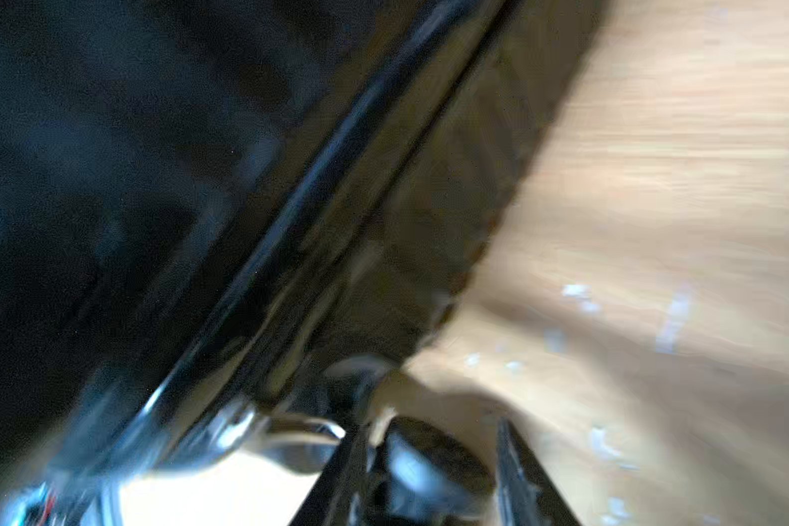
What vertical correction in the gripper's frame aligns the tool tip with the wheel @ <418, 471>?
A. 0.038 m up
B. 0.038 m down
B

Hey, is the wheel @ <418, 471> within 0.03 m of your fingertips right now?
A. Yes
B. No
B

